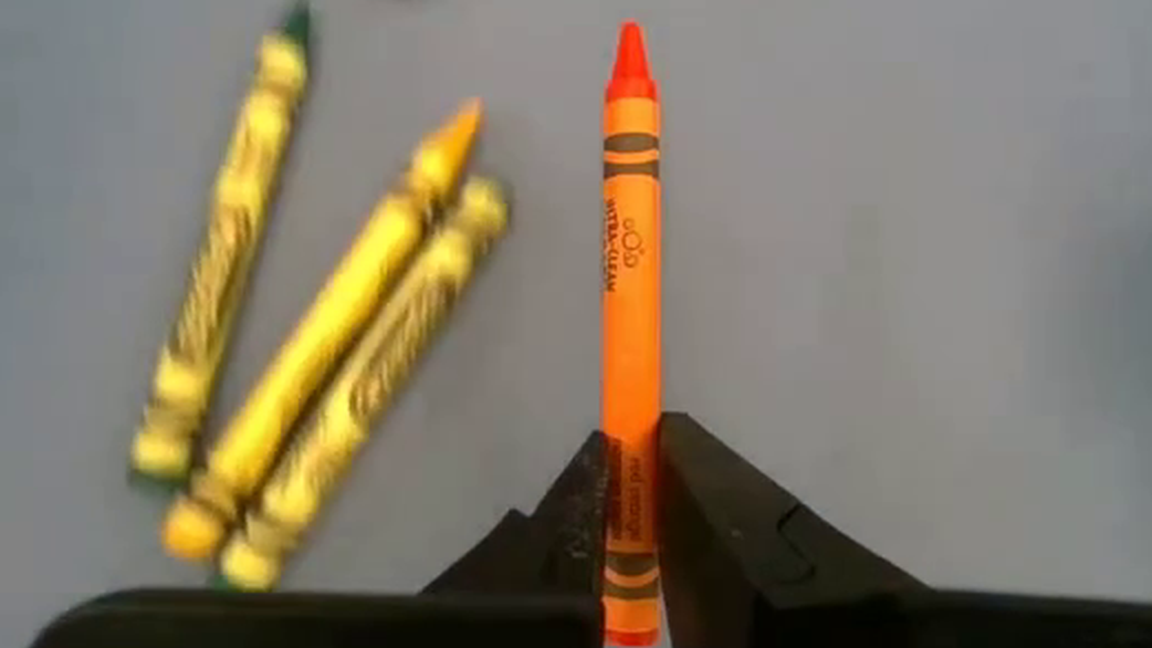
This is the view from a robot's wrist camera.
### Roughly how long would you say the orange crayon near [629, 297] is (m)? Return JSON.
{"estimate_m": 0.09}

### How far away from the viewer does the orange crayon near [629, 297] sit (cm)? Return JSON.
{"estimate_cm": 10}

